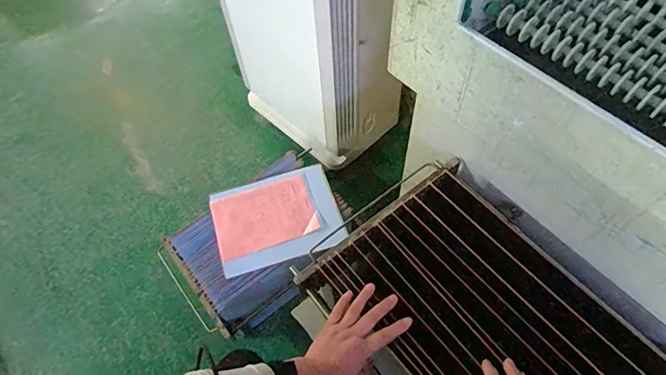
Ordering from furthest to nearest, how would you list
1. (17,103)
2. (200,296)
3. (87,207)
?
(17,103) → (87,207) → (200,296)

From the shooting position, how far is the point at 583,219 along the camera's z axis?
715 mm

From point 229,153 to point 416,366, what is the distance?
1534mm

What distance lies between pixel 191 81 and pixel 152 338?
1475mm

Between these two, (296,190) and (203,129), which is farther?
(203,129)

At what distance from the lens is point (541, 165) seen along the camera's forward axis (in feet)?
2.407

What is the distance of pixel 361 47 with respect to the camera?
1359 mm

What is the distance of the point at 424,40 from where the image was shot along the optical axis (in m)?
0.797

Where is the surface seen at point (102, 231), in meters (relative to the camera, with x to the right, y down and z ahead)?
(-0.983, 0.186, 1.766)

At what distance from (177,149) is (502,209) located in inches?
65.90

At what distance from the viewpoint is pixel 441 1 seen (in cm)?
70.1

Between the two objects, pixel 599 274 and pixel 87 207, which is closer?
pixel 599 274

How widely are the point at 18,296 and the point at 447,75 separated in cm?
176.1

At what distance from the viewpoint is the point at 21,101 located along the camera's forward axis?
2.352m

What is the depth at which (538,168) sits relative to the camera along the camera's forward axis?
74.4 cm

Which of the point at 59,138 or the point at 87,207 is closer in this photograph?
the point at 87,207

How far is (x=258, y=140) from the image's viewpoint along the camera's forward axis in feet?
6.674

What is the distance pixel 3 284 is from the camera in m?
1.637

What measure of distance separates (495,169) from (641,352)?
0.404 m

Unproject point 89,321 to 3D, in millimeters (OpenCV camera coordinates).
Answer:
(-903, 496, 1533)

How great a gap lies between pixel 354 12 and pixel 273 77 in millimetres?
782

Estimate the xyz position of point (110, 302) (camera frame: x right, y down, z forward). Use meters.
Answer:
(-0.850, 0.439, 1.576)

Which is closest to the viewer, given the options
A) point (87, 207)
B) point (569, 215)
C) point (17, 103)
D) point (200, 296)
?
point (569, 215)
